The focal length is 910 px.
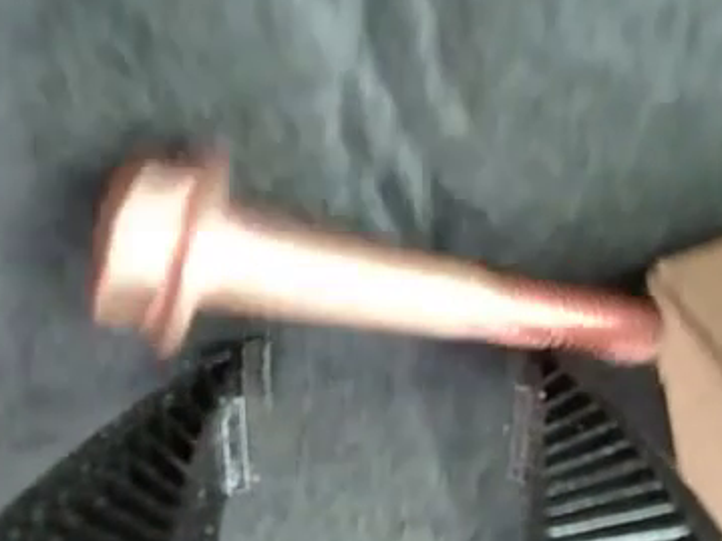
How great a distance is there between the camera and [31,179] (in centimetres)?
11.4

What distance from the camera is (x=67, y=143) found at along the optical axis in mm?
113

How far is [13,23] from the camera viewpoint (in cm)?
10.7

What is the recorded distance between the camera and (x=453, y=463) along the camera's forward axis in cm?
14.5

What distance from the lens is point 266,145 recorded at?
4.62 inches

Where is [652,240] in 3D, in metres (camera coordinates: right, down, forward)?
(0.042, -0.004, 0.132)

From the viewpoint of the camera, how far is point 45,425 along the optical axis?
0.422 ft

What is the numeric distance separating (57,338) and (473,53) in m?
0.067

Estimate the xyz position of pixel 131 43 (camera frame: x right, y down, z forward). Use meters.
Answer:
(-0.028, -0.028, 0.110)

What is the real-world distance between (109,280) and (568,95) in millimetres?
64

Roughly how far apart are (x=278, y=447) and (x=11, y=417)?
0.038 meters

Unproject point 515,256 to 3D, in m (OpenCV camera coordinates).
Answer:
(0.022, -0.002, 0.129)

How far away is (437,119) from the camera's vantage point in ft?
0.393

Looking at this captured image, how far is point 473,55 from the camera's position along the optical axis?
0.117 meters

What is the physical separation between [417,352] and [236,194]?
0.037 m

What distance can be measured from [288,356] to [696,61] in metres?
0.070

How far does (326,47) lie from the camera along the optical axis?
11.4cm

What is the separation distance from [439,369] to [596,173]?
3.7 cm
